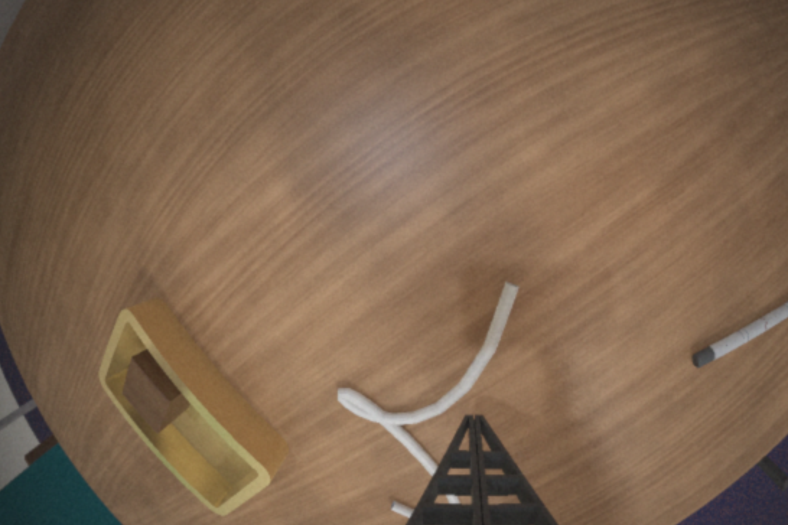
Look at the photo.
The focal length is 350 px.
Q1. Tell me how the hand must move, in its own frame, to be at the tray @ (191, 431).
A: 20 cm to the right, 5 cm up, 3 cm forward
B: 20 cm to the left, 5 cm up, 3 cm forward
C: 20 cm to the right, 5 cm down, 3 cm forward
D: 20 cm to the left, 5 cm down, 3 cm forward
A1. D

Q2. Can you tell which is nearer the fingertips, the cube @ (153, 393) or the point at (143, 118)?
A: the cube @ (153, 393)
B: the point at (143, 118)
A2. A

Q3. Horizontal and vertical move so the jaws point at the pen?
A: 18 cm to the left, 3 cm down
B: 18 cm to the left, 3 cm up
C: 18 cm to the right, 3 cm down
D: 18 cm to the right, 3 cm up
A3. D

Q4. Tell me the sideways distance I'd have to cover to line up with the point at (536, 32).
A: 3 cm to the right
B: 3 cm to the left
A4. A

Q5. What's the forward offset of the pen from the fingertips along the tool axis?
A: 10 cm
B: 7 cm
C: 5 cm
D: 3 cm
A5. D

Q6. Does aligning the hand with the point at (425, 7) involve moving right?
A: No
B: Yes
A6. A

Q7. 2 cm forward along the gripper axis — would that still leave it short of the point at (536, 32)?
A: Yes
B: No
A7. A

